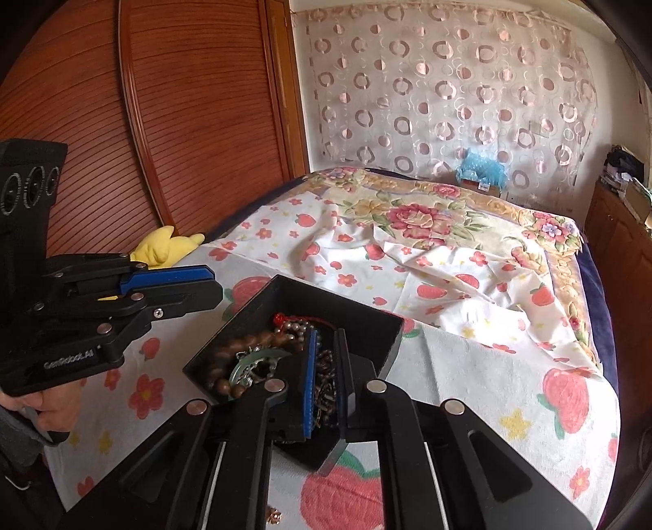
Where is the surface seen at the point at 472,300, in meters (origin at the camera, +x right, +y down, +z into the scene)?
(0.325, 0.057, 0.485)

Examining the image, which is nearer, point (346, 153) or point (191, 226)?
point (191, 226)

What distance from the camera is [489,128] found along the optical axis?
49.73 inches

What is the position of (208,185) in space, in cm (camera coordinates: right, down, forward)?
(-46.7, -35.9, 89.0)

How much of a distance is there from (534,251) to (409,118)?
1.359m

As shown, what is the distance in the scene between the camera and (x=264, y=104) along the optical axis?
0.969 m

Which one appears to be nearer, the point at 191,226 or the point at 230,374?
the point at 230,374

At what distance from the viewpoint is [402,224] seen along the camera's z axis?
919 millimetres

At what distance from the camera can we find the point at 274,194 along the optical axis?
3.619 ft

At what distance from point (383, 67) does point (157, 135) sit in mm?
1621

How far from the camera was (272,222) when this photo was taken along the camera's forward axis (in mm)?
884

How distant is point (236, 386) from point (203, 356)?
3.7cm

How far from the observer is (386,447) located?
0.180ft

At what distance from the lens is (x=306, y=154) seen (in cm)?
213.1

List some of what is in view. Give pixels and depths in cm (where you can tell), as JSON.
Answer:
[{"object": "small ring", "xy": [274, 517]}, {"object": "brown bead bracelet", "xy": [228, 369]}, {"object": "strawberry-print sheet", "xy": [469, 367], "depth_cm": 19.6}, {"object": "green pendant", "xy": [255, 363], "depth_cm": 19.9}]

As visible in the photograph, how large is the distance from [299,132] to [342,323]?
7.170ft

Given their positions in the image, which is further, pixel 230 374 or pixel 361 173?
pixel 361 173

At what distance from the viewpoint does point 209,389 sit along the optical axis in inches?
6.59
